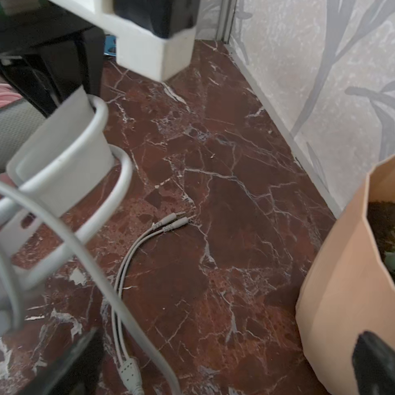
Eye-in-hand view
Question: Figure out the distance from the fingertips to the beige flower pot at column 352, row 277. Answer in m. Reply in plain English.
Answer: Straight-line range from the fingertips to the beige flower pot at column 352, row 277: 0.142 m.

